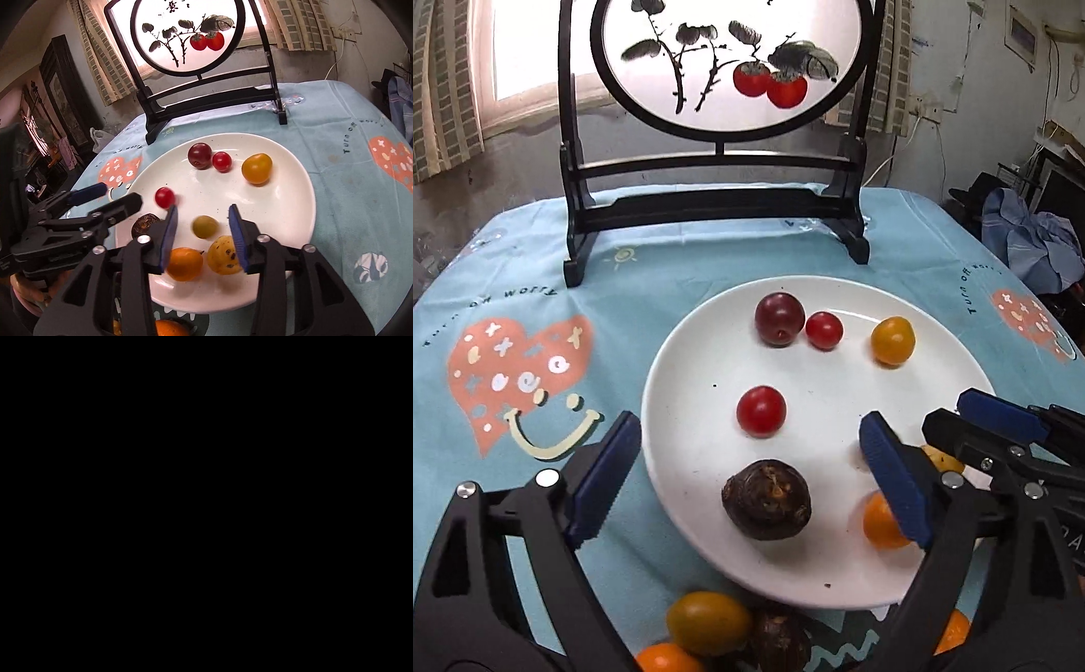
Input: the depth at the surface at 211,240?
Output: 0.166 m
Input: the depth at the surface at 311,177?
Output: 0.175 m
Input: the depth at the surface at 241,281?
Output: 0.119 m
Input: the depth at the surface at 330,191?
Output: 0.147 m
Input: the depth at the surface at 207,61?
Output: 0.298 m
